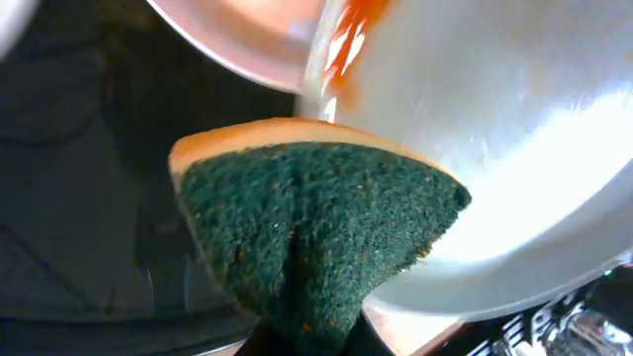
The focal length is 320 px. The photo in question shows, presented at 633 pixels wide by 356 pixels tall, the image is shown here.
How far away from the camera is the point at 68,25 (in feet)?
0.396

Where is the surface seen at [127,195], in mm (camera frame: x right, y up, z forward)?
(-90, -8, 151)

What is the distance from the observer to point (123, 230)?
156 mm

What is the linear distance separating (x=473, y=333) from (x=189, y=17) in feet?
1.172

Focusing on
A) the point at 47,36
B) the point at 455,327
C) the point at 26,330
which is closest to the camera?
the point at 47,36

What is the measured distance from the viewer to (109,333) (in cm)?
17.3

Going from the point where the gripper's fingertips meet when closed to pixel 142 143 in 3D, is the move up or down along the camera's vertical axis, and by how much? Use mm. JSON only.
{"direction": "up", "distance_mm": 50}

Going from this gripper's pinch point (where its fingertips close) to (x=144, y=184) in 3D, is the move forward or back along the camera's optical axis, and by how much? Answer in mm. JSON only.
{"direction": "forward", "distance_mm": 57}

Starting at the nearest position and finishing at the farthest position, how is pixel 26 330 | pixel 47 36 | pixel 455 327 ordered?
1. pixel 47 36
2. pixel 26 330
3. pixel 455 327

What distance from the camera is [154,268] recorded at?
0.170 meters

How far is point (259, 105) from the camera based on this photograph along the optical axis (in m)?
0.160

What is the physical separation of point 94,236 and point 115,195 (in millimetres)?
24

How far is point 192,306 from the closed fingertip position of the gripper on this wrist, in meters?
0.124

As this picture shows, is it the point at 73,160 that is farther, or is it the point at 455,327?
the point at 455,327

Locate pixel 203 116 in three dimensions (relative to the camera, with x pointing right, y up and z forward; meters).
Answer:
(-0.054, 0.030, 0.152)

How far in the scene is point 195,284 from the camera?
18.3 cm

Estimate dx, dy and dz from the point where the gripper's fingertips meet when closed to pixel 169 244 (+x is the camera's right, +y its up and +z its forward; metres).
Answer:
(-0.077, -0.001, 0.073)

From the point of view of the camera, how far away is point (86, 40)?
12.4 centimetres

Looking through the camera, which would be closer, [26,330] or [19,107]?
[19,107]

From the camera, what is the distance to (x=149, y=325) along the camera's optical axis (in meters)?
0.181

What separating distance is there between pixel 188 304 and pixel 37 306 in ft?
0.227

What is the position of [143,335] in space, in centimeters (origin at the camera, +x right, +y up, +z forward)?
(-9.9, -9.0, 18.2)

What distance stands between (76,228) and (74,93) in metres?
0.062

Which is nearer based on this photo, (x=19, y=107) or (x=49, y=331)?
(x=19, y=107)

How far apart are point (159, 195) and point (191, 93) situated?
5.2 cm

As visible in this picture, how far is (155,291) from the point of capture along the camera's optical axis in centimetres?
17.5
